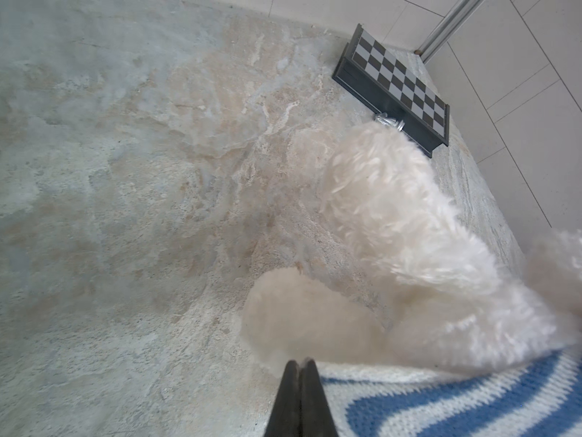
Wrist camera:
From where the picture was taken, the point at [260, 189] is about 304 mm away.
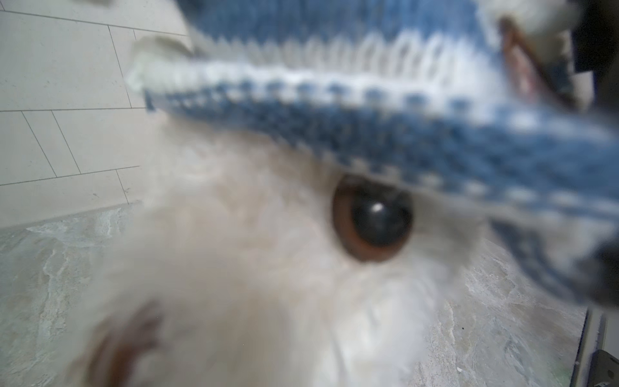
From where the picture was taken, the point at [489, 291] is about 430 mm away.
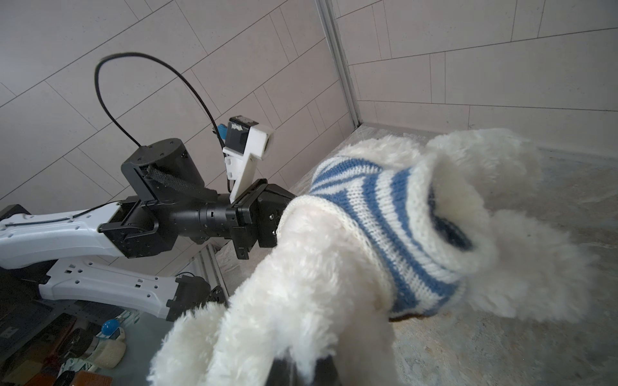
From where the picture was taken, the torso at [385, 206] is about 98 mm away.
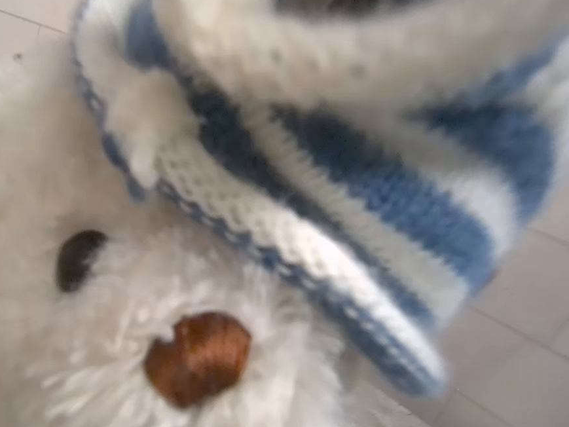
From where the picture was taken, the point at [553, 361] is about 738 mm away.
